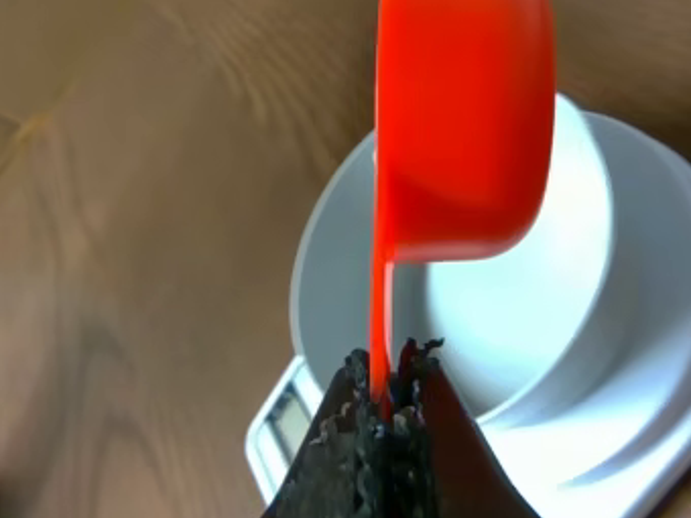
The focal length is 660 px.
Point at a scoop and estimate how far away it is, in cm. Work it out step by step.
Position in the image: (466, 27)
Edges: (375, 169), (546, 173)
Size in pixels = √((546 - 375)² + (173 - 169)²) = 171 px
Actual size ≈ 2.7 cm
Depth = focal length · actual size / size in pixels = 660 · 2.7 / 171 = 10.4 cm
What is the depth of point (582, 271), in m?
0.215
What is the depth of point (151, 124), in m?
0.634
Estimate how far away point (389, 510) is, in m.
0.063
